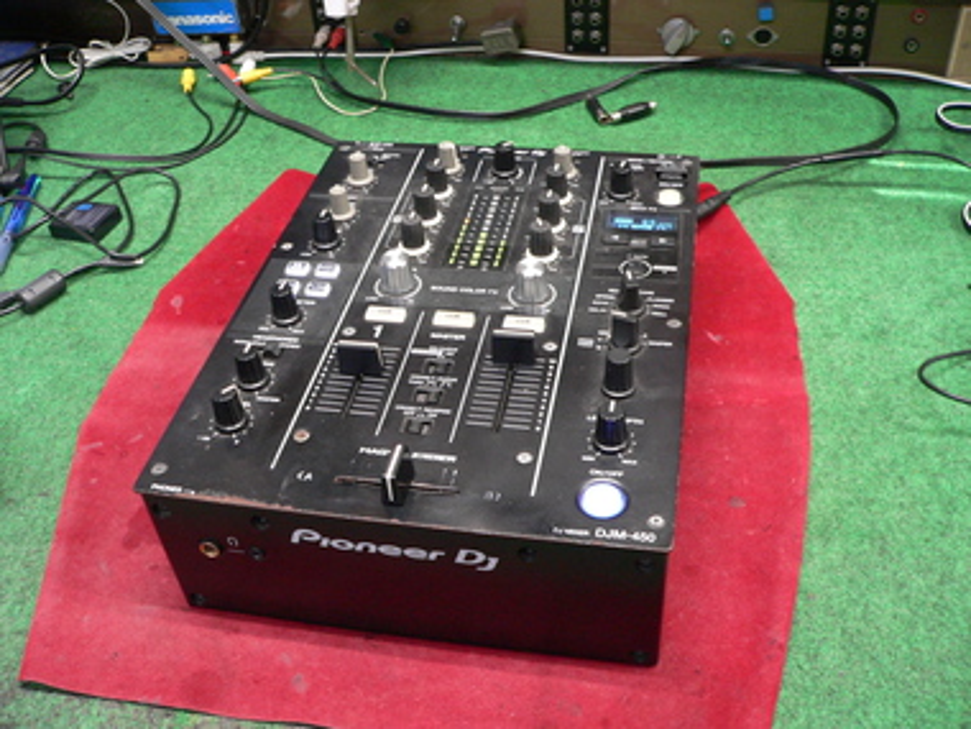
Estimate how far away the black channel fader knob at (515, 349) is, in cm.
47.9
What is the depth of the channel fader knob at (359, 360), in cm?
48.0
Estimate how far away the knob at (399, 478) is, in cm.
42.2
